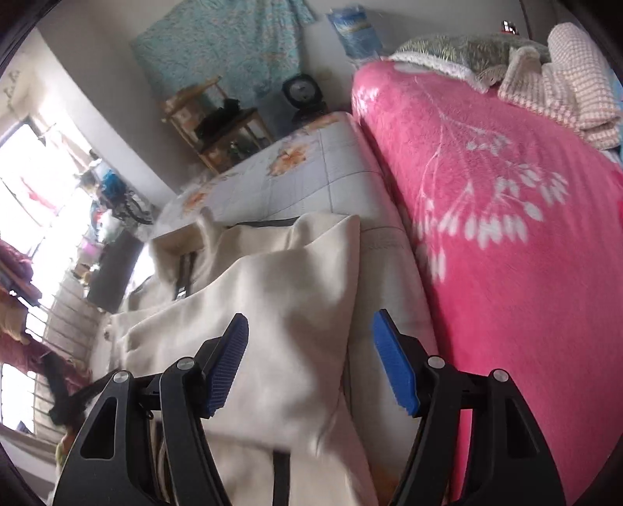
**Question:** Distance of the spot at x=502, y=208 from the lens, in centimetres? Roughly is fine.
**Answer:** 14

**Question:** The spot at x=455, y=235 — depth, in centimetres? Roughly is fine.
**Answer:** 16

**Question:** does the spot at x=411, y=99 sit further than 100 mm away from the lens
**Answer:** yes

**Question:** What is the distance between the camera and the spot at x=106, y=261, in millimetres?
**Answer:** 1109

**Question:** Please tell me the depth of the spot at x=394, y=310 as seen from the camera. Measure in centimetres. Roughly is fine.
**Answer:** 16

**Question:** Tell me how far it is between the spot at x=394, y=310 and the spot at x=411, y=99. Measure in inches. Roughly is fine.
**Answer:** 12

